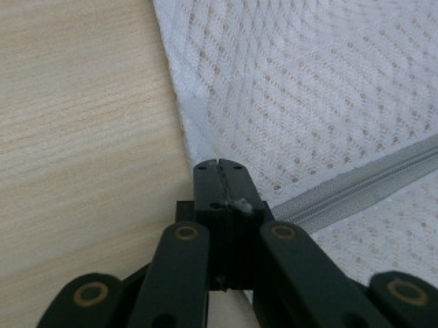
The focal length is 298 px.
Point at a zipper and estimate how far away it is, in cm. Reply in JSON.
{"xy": [384, 179], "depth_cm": 14.5}
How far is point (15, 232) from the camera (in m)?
0.107
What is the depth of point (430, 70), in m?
0.154
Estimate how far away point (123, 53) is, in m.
0.122
